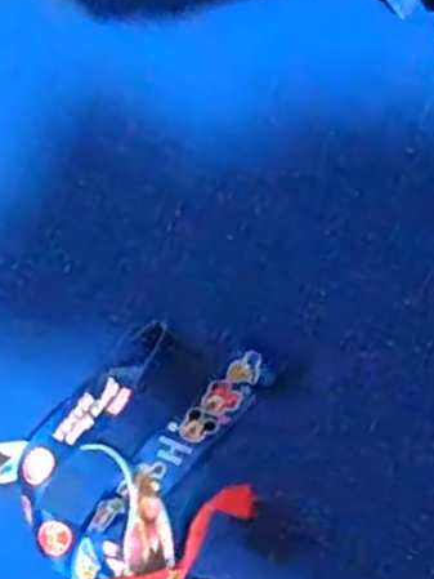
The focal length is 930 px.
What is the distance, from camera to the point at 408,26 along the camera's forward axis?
444mm

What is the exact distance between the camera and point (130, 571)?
1.157 ft

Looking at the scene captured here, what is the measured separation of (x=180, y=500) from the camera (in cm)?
37.3

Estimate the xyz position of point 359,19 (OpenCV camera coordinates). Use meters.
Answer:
(0.067, -0.125, 0.448)

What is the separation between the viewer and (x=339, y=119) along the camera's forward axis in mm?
464

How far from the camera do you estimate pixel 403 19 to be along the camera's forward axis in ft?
1.46

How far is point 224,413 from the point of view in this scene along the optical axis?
0.38m

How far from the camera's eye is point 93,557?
0.35 meters

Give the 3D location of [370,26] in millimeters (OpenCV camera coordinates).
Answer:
(72, -122, 447)

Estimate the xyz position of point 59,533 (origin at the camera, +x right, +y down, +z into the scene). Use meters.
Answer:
(-0.063, 0.097, 0.364)

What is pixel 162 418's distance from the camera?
1.237ft

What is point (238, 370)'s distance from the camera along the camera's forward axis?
0.38 meters
